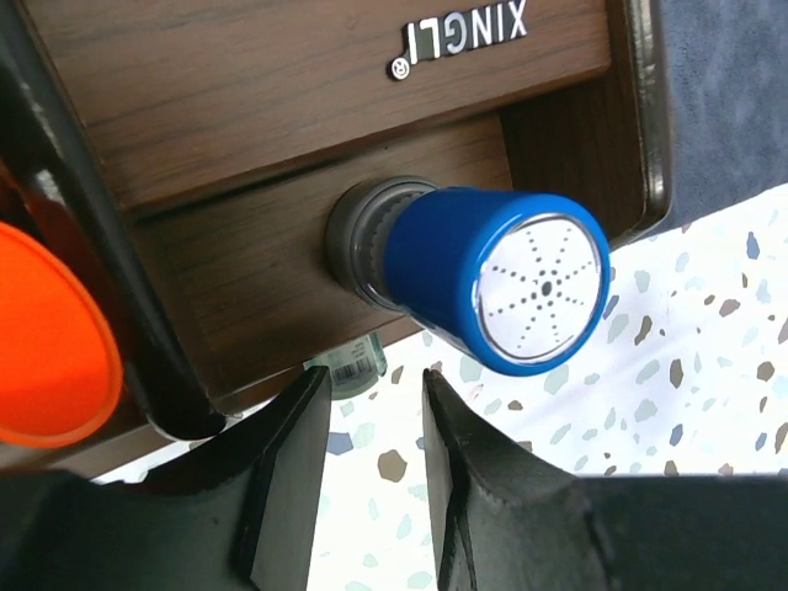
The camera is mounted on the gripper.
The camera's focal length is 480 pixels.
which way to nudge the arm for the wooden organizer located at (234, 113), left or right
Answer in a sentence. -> To bring the tool in line with the wooden organizer located at (234, 113), nudge it left.
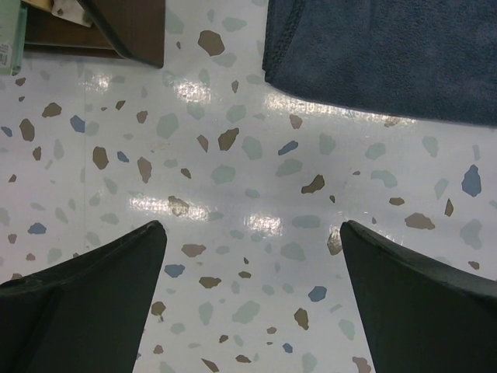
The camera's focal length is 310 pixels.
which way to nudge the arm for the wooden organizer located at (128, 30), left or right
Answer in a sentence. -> To bring the tool in line with the wooden organizer located at (128, 30), nudge it left.
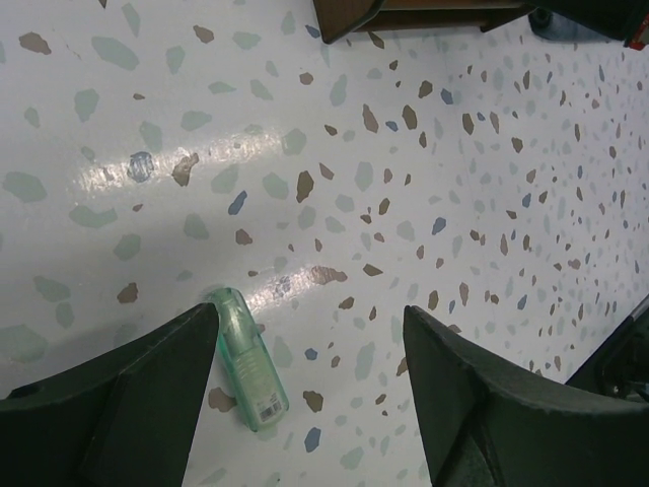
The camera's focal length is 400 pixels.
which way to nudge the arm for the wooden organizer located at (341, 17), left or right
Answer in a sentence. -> To bring the tool in line with the wooden organizer located at (341, 17), nudge it right.
